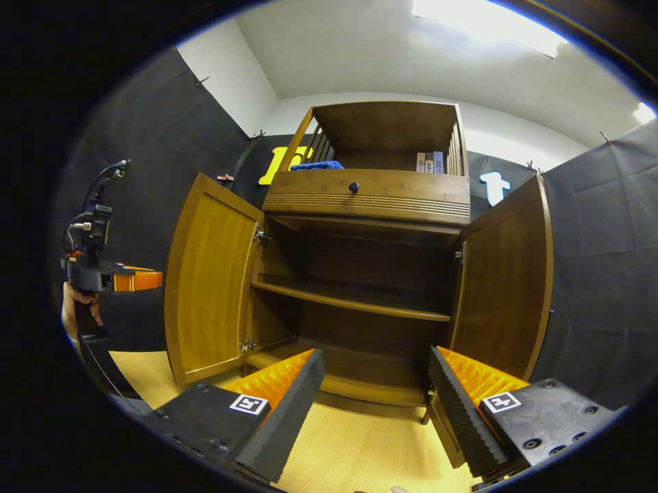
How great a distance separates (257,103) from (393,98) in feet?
4.66

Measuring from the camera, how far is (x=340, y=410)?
47.1cm

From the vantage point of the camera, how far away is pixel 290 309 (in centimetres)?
81.8

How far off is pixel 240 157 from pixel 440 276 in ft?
4.67

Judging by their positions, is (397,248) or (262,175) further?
(262,175)

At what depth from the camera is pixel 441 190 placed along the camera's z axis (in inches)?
17.90

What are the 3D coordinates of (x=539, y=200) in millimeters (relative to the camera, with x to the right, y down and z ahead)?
(224, -62, 151)

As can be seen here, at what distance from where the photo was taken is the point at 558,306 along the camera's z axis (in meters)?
0.54

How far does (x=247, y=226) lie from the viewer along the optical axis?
0.58 m

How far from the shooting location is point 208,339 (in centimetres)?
44.6

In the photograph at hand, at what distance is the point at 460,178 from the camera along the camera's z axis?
0.44m

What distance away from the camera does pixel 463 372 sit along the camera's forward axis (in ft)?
0.28

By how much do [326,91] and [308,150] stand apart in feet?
6.17

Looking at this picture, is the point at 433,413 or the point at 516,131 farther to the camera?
the point at 516,131

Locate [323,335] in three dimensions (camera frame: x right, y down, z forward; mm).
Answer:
(-35, 411, 837)

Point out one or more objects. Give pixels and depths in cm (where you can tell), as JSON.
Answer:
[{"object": "shelf", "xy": [352, 302], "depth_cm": 52.3}, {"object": "light wooden floor", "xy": [359, 452]}]

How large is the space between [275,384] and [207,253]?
44.8 centimetres

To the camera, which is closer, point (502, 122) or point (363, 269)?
point (363, 269)
